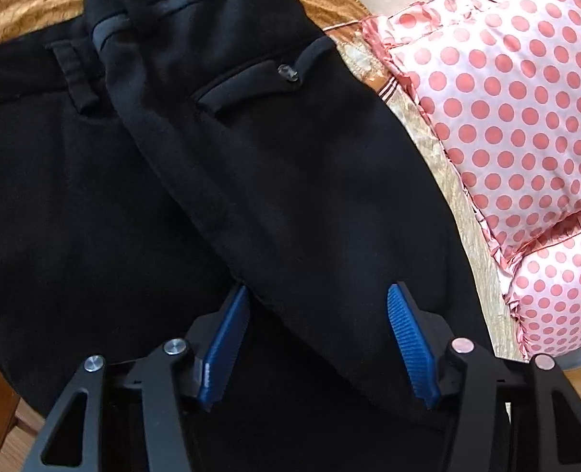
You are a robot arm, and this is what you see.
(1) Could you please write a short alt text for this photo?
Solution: A gripper reaches over a black garment lying on a patterned cover beside pink polka-dot fabric.
(2) Estimate depth: the point at (269,22).
Solution: The point at (269,22) sits about 14.4 cm away.
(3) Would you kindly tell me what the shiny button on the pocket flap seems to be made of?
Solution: It seems to be made of silver-colored metal.
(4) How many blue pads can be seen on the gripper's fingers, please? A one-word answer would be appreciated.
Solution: Two
